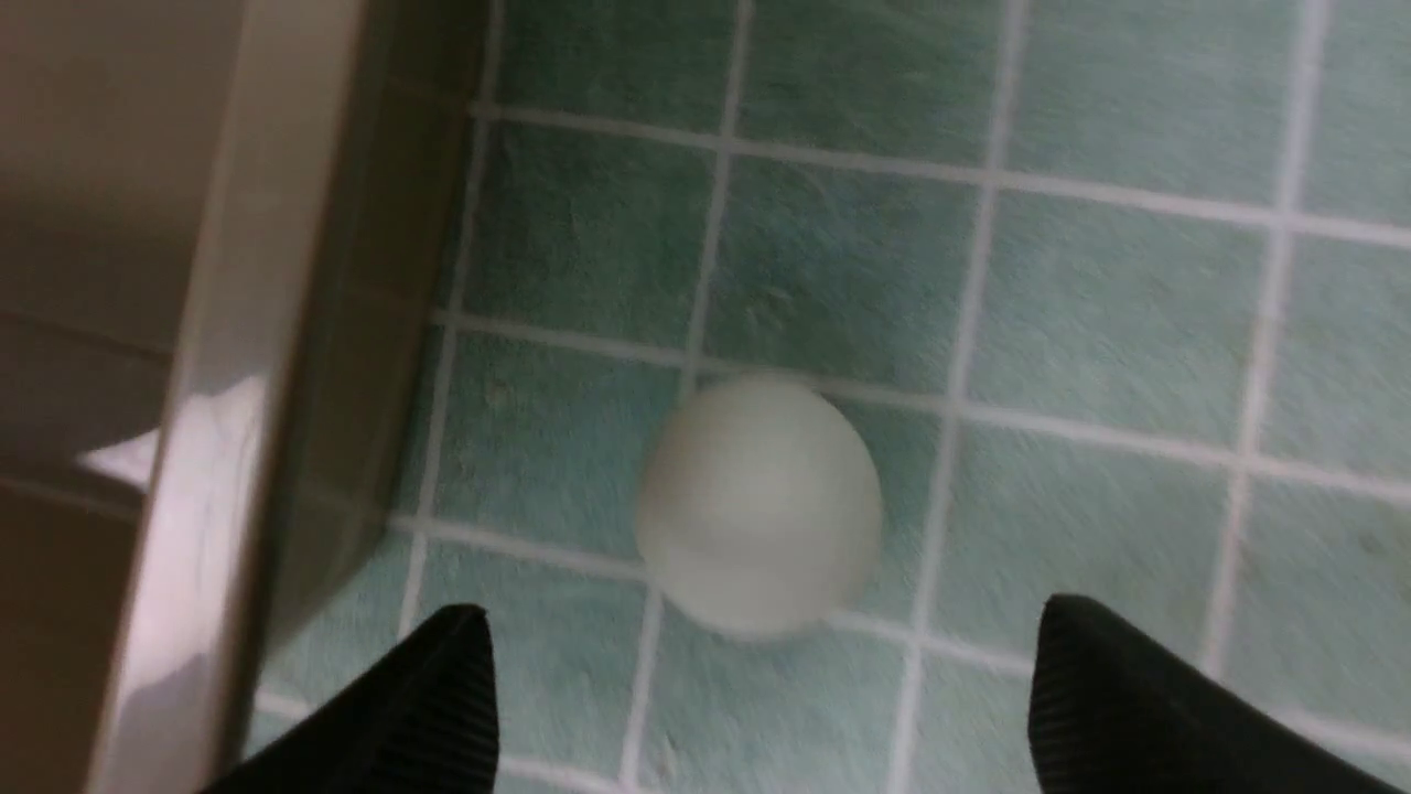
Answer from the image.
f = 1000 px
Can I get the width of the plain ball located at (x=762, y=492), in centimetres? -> Around 3.9 centimetres.
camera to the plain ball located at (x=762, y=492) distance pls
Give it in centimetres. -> Around 14.8 centimetres.
